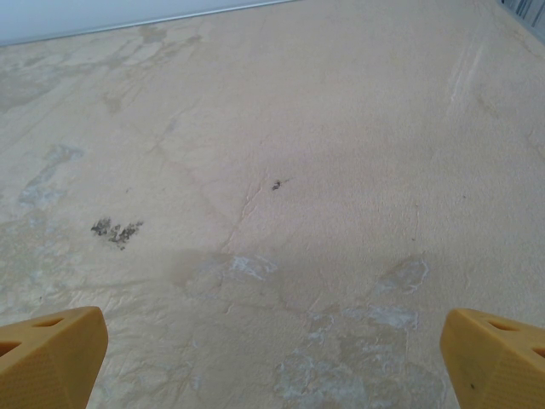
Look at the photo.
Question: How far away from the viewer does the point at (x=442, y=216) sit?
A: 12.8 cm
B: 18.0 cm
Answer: B

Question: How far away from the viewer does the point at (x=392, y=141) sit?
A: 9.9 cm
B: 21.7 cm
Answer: B

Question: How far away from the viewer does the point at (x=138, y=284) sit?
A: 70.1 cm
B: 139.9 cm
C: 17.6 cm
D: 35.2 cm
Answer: C

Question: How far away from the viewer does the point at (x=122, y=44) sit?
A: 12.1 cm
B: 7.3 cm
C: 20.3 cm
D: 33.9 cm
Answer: D

